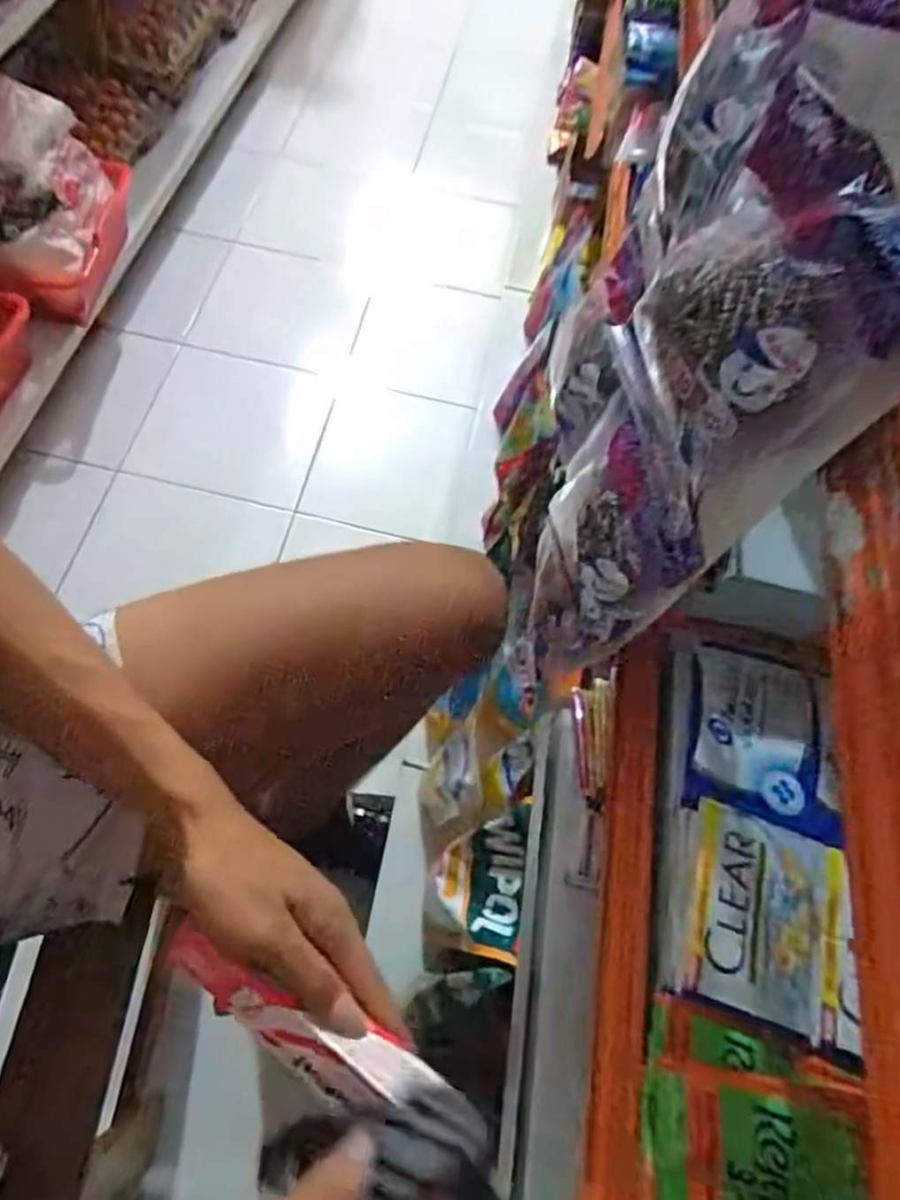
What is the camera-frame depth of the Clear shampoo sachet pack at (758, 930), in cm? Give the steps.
Edges: (676, 808), (856, 1060)
Actual size across the view ≈ 14.6 cm
Size in the image = √((856 − 676)² + (1060 − 808)²) = 310 px
Focal length ≈ 700 px
Depth = focal length × actual size ÷ size in the image = 700 × 14.6 ÷ 310 = 33.0 cm
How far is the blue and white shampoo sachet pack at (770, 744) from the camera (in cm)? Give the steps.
Edges: (699, 645), (839, 847)
Actual size across the view ≈ 13.2 cm
Size in the image = √((839 − 699)² + (847 − 645)²) = 246 px
Depth = focal length × actual size ÷ size in the image = 700 × 13.2 ÷ 246 = 37.6 cm
